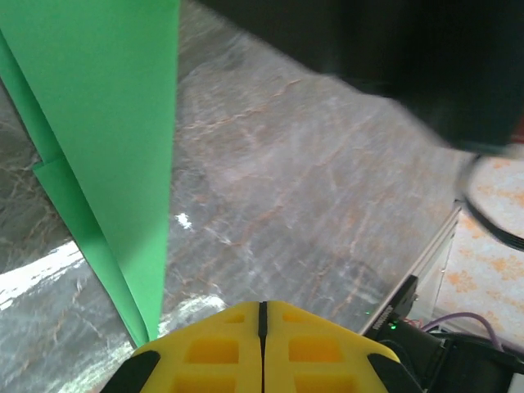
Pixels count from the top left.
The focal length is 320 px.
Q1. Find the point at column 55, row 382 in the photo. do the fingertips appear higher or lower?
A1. Higher

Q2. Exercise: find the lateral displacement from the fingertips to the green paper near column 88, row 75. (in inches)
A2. 1.9 inches left

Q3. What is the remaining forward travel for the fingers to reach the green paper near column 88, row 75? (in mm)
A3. Approx. 24 millimetres

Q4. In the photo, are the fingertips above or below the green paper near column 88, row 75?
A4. Below

